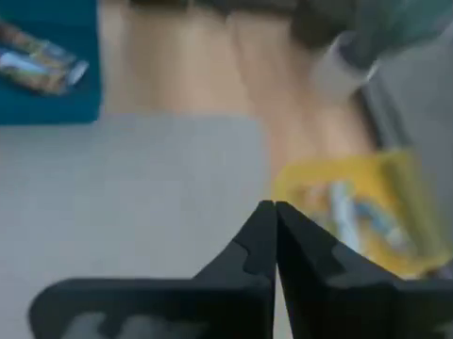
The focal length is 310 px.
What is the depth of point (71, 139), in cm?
38.2
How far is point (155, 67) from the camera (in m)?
0.47
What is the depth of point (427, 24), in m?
0.44
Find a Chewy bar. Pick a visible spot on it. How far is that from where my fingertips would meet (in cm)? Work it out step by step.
Where the fingertips would meet: at (270, 222), depth ≈ 10.9 cm
Chewy bar: at (42, 79), depth ≈ 37.7 cm
Ahead = object depth - fingertip depth = 37.7 - 10.9 = 26.8 cm
Right of the fingertips ≈ -25.6 cm
Down from the fingertips ≈ -13.2 cm
Straight-line distance = √(ahead² + right² + down²) = √(26.8² + (-25.6)² + (-13.2)²) = 39.3 cm
